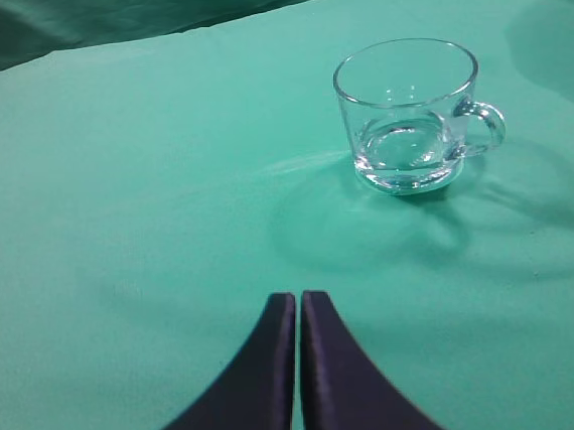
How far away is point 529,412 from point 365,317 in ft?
0.29

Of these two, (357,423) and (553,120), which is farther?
(553,120)

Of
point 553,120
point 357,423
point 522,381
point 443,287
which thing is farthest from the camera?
point 553,120

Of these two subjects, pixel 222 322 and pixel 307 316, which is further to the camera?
pixel 222 322

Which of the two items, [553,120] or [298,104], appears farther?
[298,104]

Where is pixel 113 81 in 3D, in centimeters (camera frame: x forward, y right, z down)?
(55.8, -19.6, -15.1)

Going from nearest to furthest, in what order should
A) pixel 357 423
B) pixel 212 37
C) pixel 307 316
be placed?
1. pixel 357 423
2. pixel 307 316
3. pixel 212 37

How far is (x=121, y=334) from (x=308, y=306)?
218 millimetres

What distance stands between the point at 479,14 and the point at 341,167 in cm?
27.2

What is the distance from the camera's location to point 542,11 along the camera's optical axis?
0.49 meters

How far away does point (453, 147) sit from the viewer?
316 millimetres

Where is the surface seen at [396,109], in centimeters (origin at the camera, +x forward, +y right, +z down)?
(29.2, 6.5, -6.3)

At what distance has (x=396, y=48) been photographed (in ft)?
1.16

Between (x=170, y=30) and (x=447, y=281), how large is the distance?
0.65 meters

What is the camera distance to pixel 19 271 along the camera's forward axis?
0.35m

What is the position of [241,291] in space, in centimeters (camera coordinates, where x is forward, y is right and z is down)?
(30.4, -2.8, 4.7)

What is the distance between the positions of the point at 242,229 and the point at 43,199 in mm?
184

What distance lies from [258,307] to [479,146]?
193mm

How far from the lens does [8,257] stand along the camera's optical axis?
36.8 cm

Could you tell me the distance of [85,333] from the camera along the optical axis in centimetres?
30.2

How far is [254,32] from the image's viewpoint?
1.907 feet

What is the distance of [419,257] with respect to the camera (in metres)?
0.30

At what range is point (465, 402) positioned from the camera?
0.23 metres
